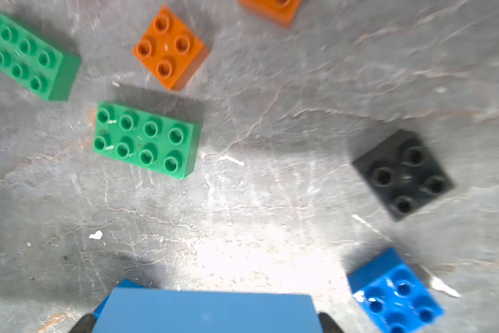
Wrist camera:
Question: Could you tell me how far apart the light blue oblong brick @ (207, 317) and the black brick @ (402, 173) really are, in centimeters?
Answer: 12.1 centimeters

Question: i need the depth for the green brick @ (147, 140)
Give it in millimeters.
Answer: 184 millimeters

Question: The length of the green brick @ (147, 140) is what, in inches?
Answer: 2.6 inches

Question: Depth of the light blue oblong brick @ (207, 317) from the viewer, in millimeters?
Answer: 85 millimeters

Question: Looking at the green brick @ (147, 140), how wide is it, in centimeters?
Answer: 3.1 centimeters

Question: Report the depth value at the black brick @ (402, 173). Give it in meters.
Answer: 0.150 meters

